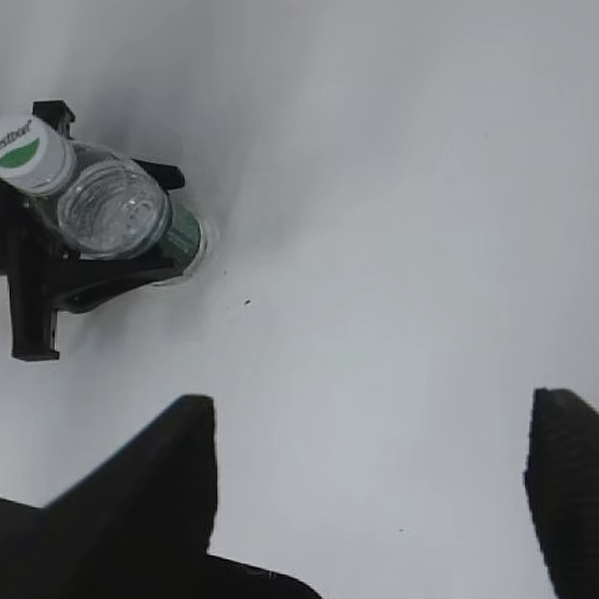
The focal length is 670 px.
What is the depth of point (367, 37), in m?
0.48
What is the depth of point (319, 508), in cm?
42.8
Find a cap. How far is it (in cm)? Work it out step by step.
Location: (26, 153)
Edge pixels: (9, 182), (47, 125)
Apparent size = √((47 − 9)² + (182 − 125)²) = 69 px
Actual size ≈ 3.1 cm
Distance from the camera = focal length × actual size ÷ apparent size = 670 × 3.1 ÷ 69 = 30.1 cm
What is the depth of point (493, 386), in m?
0.42
